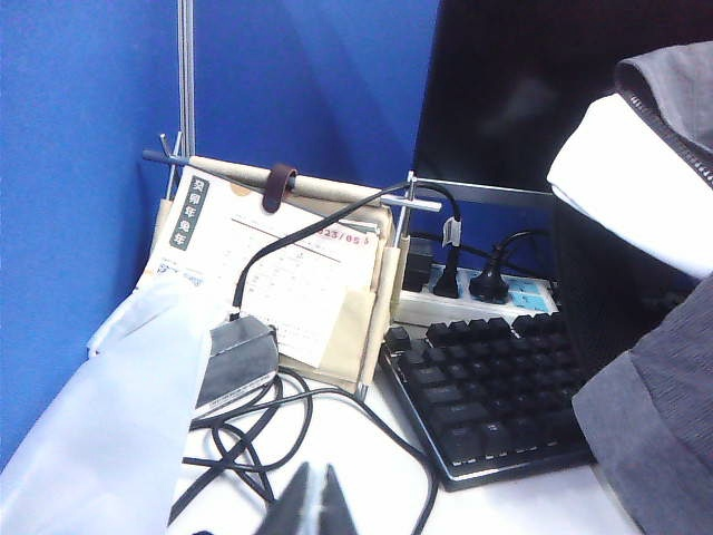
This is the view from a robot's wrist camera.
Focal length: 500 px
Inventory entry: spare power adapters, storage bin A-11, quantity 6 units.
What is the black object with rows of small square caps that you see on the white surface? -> A keyboard
Along the viewing direction, how far away is the spot at pixel 192,453? Roughly is fine. -> 318 mm
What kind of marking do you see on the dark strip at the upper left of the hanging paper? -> White Chinese characters
Kindly provide the distance between the desk calendar at 292,269 and the black keyboard at 490,390. Roughly is fine. -> 175 mm
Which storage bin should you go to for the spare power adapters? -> The spare power adapters are in storage bin A-11.
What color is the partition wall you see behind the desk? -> Blue
Give me the range from the camera to the black keyboard at 490,390. Roughly is fine. -> 372 mm
